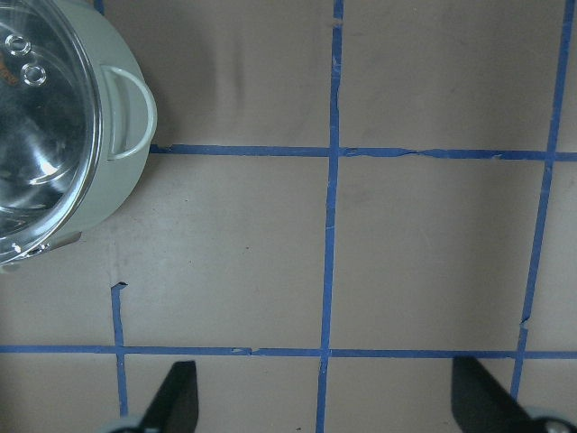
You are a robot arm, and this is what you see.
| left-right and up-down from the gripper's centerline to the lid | 24.3 centimetres to the left, then 14.0 centimetres up |
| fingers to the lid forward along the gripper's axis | 25.5 centimetres |
